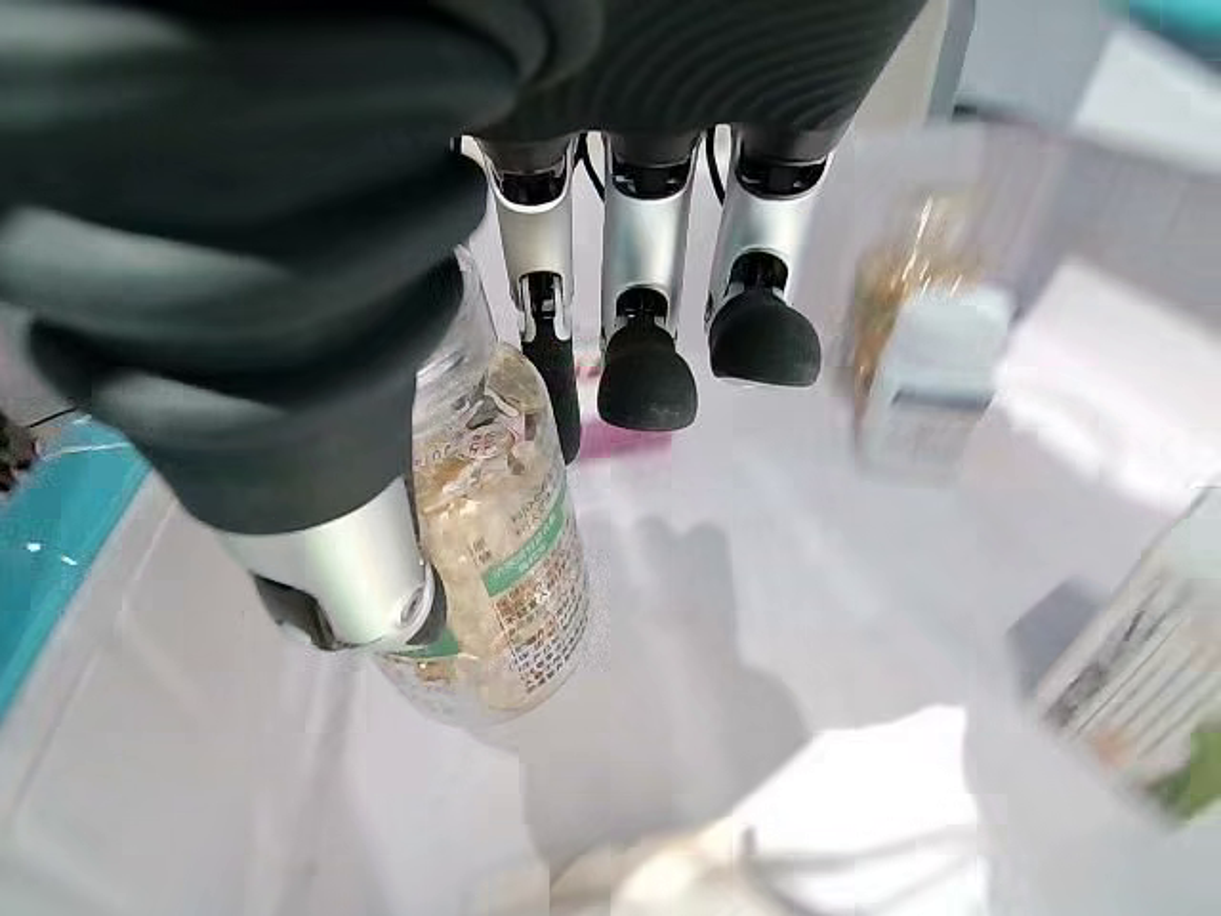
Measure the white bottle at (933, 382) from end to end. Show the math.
Real size ≈ 8.1 cm
Endpoints: (901, 476), (967, 287)
Apparent size = √((967 − 901)² + (476 − 287)²) = 200 px
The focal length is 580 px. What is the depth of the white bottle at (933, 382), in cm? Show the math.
Distance from the camera = focal length × real size ÷ apparent size = 580 × 8.1 ÷ 200 = 23.5 cm
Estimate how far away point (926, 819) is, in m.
0.155
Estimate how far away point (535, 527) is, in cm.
11.2
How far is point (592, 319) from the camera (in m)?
0.304
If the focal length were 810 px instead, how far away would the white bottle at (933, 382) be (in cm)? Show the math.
Distance from the camera = focal length × real size ÷ apparent size = 810 × 8.1 ÷ 200 = 32.8 cm
